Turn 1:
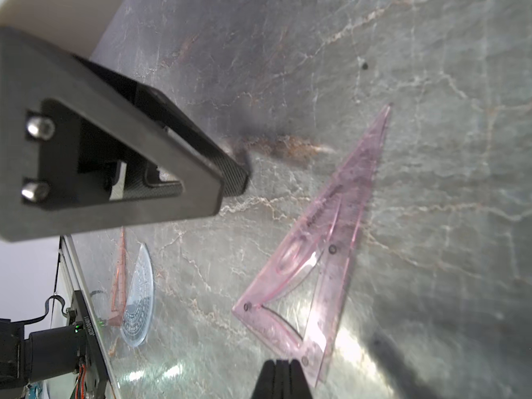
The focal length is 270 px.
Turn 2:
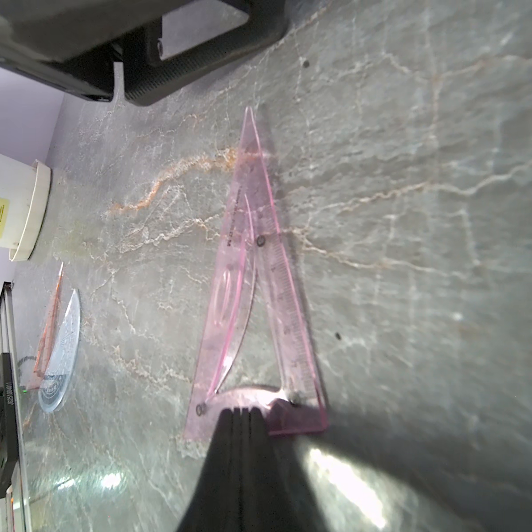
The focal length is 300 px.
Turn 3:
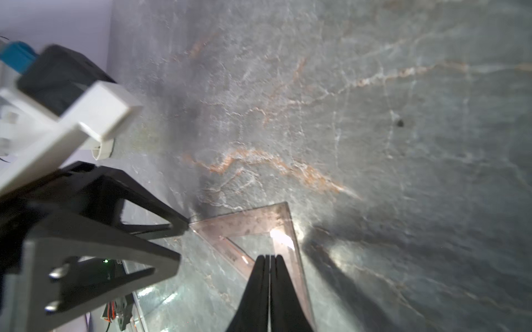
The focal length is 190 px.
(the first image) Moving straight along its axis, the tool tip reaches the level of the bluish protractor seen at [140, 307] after 0.14 m.
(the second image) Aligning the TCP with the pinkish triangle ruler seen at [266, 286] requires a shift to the right.
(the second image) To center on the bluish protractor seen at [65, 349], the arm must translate left.
